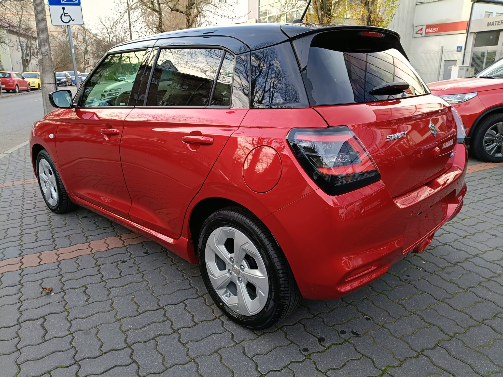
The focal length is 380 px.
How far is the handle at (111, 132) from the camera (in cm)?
233.2
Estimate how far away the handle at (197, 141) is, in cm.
180.7
